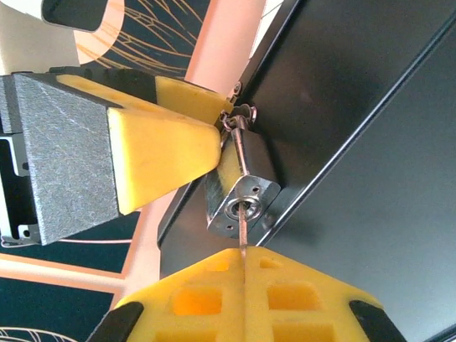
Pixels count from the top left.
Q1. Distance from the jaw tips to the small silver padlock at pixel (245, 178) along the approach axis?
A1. 3.2 cm

